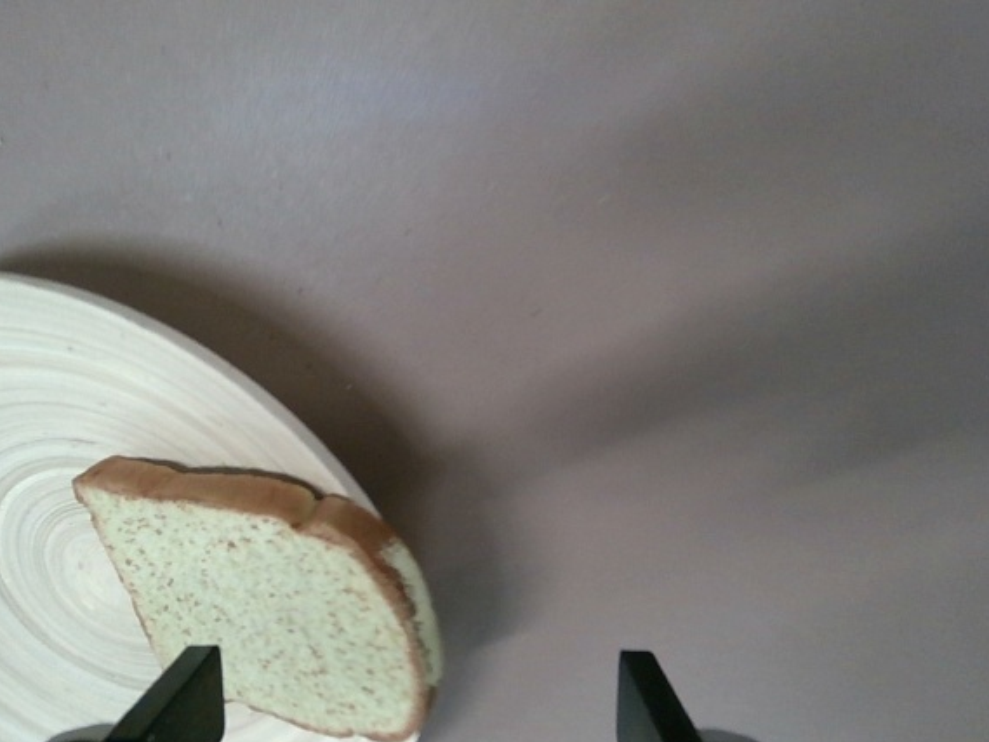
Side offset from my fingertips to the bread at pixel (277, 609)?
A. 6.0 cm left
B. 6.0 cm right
A
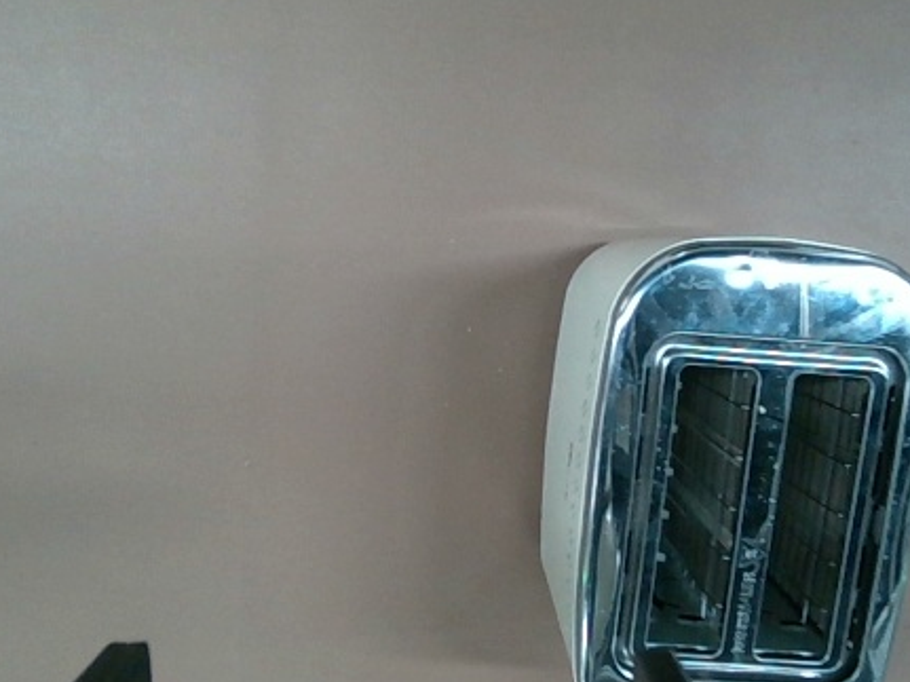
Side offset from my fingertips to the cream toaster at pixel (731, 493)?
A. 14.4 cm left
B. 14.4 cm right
B
